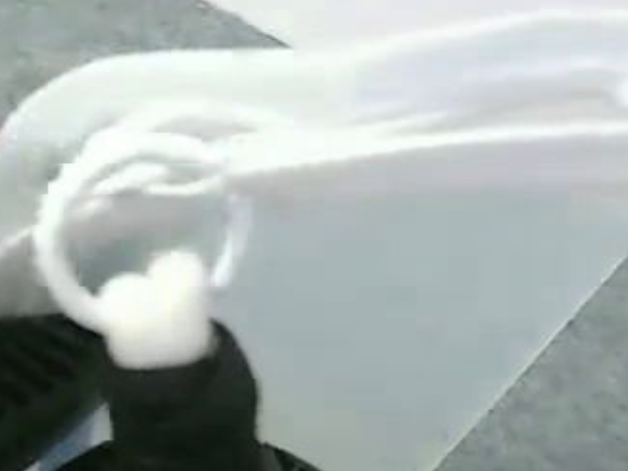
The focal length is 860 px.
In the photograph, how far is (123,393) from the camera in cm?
10.0

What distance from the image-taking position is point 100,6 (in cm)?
46.8

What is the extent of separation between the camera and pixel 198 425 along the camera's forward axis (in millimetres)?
101

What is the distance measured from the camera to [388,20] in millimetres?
492

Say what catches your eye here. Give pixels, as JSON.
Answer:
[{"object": "white ring", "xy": [127, 210]}]

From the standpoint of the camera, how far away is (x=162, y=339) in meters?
0.098

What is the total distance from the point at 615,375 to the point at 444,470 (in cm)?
11.2

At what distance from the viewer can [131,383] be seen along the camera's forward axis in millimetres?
99

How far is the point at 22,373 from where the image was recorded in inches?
4.58

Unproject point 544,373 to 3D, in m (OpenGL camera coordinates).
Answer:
(0.101, -0.061, -0.389)

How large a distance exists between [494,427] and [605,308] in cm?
10.8

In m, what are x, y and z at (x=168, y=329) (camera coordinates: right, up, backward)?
(-0.017, -0.011, -0.098)

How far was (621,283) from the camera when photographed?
0.448m
